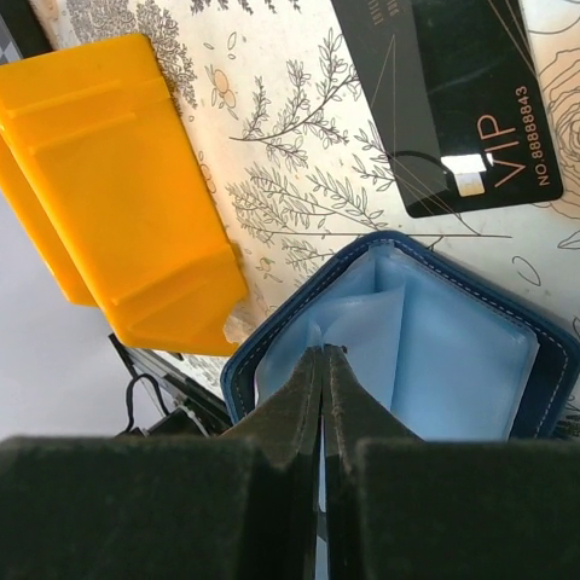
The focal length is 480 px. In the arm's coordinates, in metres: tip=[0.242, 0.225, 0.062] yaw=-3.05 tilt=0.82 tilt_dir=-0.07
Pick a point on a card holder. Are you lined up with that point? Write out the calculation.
Card holder: at (463, 363)
Where the gripper would land if lowered vertically: (406, 297)
Offset right in the image ≈ 0.027 m
Offset up in the image ≈ -0.014 m
Image right, in the arm's axes = (cos(yaw), sin(yaw)) = (cos(-3.05), sin(-3.05)) = (-0.996, -0.091)
Image up, in the arm's axes = (-sin(yaw), cos(yaw)) = (0.091, -0.996)
Move = offset right × image right + offset up × image up = 0.027 × (-0.996, -0.091) + (-0.014) × (0.091, -0.996) = (-0.028, 0.011) m
New position = tip + move = (0.242, 0.225) + (-0.028, 0.011) = (0.214, 0.236) m
Distance to move = √((-0.028)² + 0.011²) = 0.030 m
Lined up (within 0.02 m)? 0.030 ≥ 0.02, so no
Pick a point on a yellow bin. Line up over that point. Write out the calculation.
Yellow bin: at (76, 132)
Where the gripper would land if lowered vertically: (406, 297)
Offset right in the image ≈ -0.148 m
Offset up in the image ≈ 0.030 m
Image right, in the arm's axes = (cos(yaw), sin(yaw)) = (cos(-3.05), sin(-3.05)) = (-0.996, -0.091)
Image up, in the arm's axes = (-sin(yaw), cos(yaw)) = (0.091, -0.996)
Move = offset right × image right + offset up × image up = -0.148 × (-0.996, -0.091) + 0.030 × (0.091, -0.996) = (0.150, -0.016) m
New position = tip + move = (0.242, 0.225) + (0.150, -0.016) = (0.392, 0.209) m
Distance to move = √(0.150² + (-0.016)²) = 0.151 m
Lined up before moving (within 0.02 m)? 0.151 ≥ 0.02, so no
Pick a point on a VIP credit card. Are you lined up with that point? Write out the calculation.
VIP credit card: at (446, 73)
Where the gripper would land if lowered vertically: (406, 297)
Offset right in the image ≈ -0.002 m
Offset up in the image ≈ 0.075 m
Image right, in the arm's axes = (cos(yaw), sin(yaw)) = (cos(-3.05), sin(-3.05)) = (-0.996, -0.091)
Image up, in the arm's axes = (-sin(yaw), cos(yaw)) = (0.091, -0.996)
Move = offset right × image right + offset up × image up = -0.002 × (-0.996, -0.091) + 0.075 × (0.091, -0.996) = (0.009, -0.075) m
New position = tip + move = (0.242, 0.225) + (0.009, -0.075) = (0.251, 0.150) m
Distance to move = √(0.009² + (-0.075)²) = 0.076 m
Lined up (within 0.02 m)? 0.076 ≥ 0.02, so no
